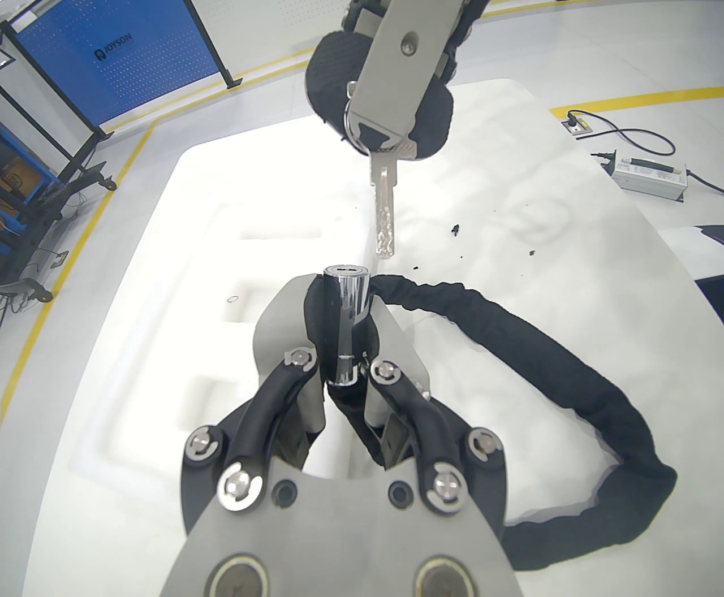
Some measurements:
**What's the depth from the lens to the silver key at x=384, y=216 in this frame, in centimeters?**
That's 10.3 cm.

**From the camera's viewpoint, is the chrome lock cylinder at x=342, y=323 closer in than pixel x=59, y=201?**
Yes.

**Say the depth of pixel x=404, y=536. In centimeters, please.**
The depth is 5.2 cm.

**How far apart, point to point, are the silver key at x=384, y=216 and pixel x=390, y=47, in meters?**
Straight line: 0.051 m.

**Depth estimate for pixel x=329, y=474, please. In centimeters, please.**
Depth: 15.5 cm.

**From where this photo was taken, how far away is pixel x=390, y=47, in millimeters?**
Estimated at 78 mm.

